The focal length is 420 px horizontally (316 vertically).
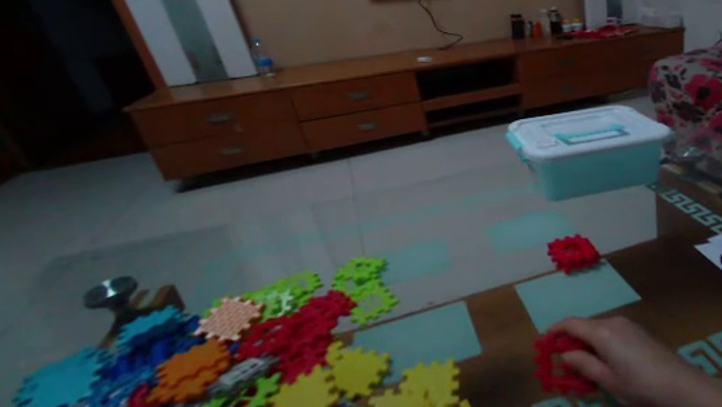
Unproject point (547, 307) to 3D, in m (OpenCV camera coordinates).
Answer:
(0.211, 0.160, 0.522)

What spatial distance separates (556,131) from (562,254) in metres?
0.267

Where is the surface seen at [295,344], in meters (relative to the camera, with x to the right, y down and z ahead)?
(-0.052, 0.176, 0.562)

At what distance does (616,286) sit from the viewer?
1.659 ft

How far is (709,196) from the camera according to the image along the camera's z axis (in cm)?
66.4

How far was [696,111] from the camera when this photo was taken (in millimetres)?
989

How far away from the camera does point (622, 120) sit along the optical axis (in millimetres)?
636

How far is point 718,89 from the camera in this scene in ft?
2.937

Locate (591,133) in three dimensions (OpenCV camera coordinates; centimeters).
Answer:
(36.3, -12.7, 62.5)

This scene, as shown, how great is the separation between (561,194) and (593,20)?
2.209 metres

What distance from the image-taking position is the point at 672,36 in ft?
5.457

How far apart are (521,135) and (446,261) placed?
281mm

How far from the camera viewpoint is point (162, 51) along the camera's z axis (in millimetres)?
2092

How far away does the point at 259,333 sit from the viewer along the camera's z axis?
597 mm

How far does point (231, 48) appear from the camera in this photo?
2109 mm
